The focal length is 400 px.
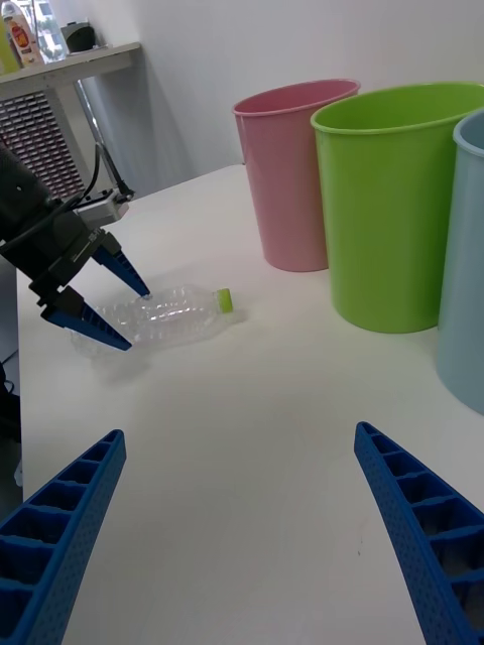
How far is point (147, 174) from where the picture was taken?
1745 millimetres

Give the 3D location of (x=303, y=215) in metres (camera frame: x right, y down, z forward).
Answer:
(0.082, -0.140, 0.502)

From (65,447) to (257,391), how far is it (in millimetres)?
199

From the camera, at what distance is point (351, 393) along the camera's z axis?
0.380 meters

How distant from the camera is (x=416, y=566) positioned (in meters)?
0.100

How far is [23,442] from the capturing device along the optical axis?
0.410 meters

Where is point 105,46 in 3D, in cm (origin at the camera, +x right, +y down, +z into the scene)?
(-50.3, -106.0, 148.6)

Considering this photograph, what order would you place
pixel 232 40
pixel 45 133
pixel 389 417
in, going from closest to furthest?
1. pixel 389 417
2. pixel 232 40
3. pixel 45 133

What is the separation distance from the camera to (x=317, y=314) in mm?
485

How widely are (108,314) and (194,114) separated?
87.0 cm

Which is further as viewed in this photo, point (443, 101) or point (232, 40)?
point (232, 40)

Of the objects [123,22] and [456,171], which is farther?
[123,22]

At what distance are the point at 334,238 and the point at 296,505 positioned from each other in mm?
258

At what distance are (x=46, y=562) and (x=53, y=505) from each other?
26 millimetres

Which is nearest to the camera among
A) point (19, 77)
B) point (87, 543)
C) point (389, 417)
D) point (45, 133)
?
point (87, 543)

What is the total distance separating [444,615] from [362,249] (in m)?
0.340

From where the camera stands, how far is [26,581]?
4.09 inches

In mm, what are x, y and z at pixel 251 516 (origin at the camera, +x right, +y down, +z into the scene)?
(11, 148, 306)

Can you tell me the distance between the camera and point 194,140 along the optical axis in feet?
3.964

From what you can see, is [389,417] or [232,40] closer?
[389,417]

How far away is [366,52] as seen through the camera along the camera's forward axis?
0.577 m

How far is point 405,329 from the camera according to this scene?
0.426 m

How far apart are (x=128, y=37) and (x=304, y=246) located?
122.9cm
